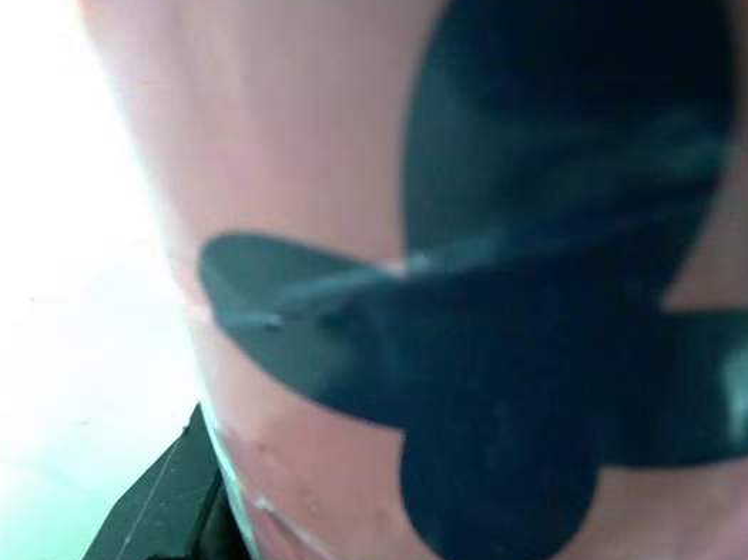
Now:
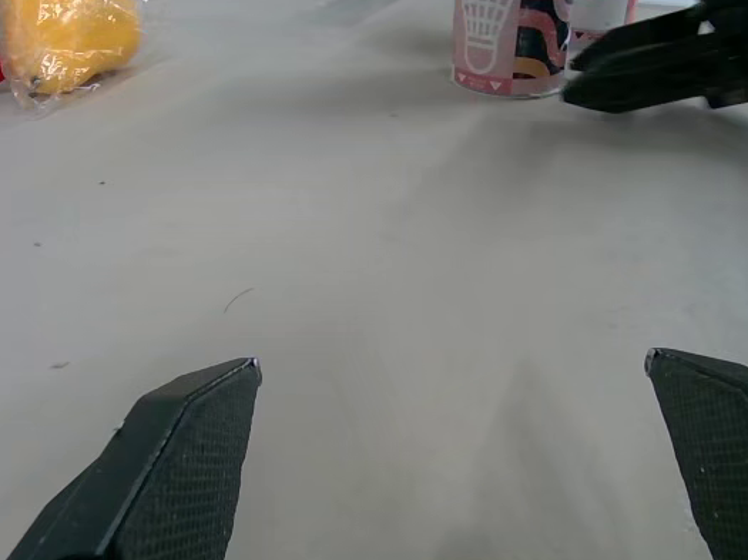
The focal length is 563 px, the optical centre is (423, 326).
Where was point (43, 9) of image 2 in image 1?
out of view
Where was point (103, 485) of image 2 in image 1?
on the gripper
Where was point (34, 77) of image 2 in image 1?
out of view
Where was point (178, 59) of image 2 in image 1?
out of view
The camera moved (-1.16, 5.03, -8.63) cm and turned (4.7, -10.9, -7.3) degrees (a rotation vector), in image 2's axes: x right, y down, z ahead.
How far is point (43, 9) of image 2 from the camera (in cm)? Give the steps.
Same point in image 1: out of view, so can't triangulate
Depth by eye ≈ 29.3 cm
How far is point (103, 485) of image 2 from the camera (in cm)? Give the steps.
Same point in image 1: it moves with the camera, so can't triangulate
Depth by eye ≈ 6.1 cm
